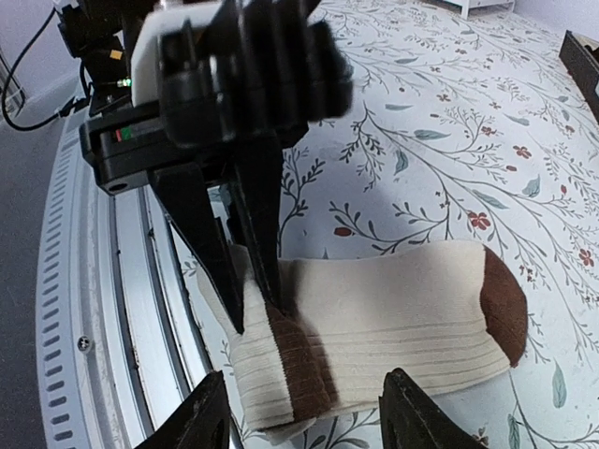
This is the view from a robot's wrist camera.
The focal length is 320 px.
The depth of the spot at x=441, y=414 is 6.2 centimetres.
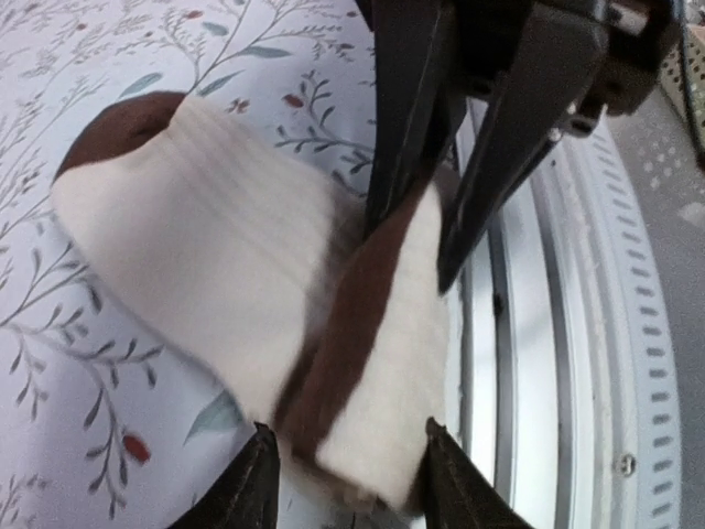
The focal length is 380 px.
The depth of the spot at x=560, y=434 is 11.6 centimetres.
